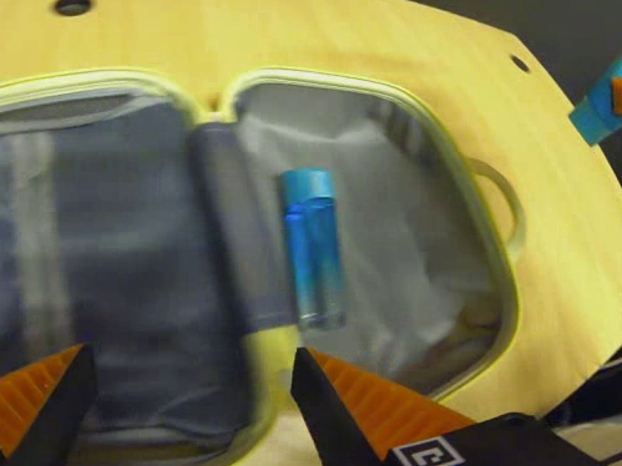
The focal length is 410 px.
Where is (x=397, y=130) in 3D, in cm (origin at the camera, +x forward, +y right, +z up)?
(40.9, 9.6, 12.0)

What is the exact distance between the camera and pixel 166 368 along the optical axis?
0.237 meters

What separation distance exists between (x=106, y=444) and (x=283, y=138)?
12.97 inches

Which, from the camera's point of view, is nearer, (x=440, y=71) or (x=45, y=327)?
(x=45, y=327)

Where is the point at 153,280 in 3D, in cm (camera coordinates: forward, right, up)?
(25.4, -10.5, -3.9)

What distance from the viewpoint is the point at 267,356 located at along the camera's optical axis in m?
0.226

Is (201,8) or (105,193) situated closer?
(105,193)

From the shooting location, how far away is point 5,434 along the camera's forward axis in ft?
0.224

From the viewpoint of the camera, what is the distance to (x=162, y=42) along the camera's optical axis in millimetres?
390

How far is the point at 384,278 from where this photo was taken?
1.167ft

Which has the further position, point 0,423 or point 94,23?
point 94,23

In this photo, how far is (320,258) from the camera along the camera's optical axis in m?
0.324

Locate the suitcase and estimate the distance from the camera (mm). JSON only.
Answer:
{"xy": [50, 257], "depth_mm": 231}

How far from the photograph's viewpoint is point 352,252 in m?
0.354

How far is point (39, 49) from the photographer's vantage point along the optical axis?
32.6cm

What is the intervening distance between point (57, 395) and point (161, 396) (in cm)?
14.6

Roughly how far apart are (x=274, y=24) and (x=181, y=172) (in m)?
0.339

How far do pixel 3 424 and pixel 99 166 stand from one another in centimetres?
23.5
